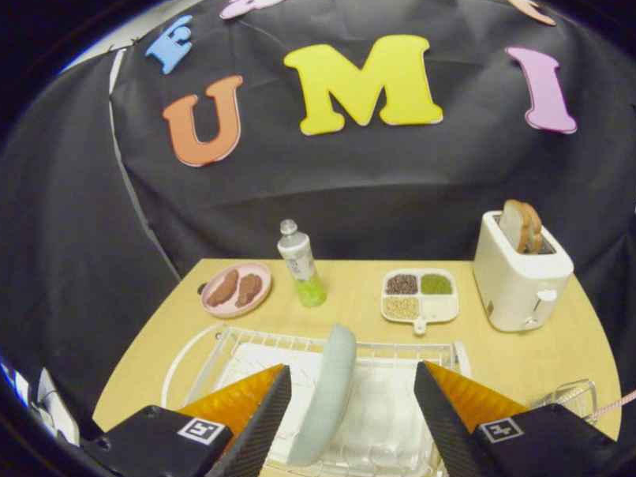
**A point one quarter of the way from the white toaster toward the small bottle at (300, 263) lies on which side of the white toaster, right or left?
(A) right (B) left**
B

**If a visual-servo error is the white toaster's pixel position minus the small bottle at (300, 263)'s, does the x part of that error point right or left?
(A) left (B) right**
B

